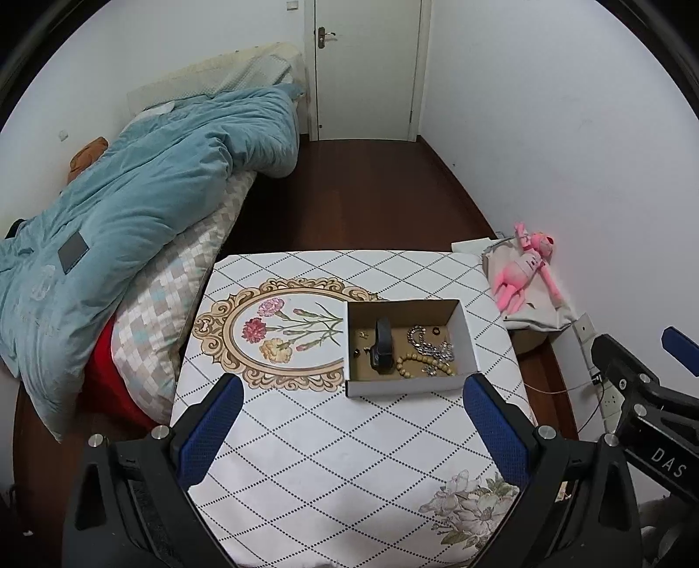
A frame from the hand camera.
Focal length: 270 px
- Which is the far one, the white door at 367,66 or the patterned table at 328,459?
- The white door.
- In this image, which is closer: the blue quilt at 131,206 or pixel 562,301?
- The blue quilt at 131,206.
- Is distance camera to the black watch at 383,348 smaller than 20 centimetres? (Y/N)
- N.
